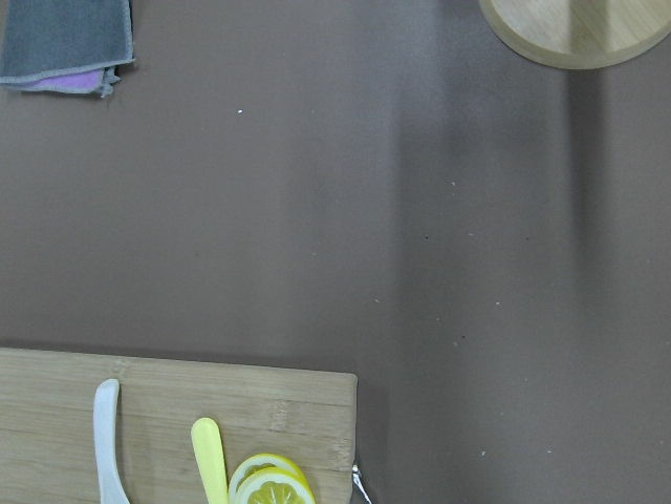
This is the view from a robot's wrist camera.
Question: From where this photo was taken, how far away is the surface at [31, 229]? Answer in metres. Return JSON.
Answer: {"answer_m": 0.43}

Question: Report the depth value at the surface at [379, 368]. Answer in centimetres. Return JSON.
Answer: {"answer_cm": 36}

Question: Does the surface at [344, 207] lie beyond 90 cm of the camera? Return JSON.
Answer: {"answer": false}

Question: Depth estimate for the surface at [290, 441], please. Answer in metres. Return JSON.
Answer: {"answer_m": 0.35}

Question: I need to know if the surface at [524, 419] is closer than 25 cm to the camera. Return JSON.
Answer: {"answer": false}

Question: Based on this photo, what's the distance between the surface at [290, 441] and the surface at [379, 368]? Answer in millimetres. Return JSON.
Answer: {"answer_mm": 82}

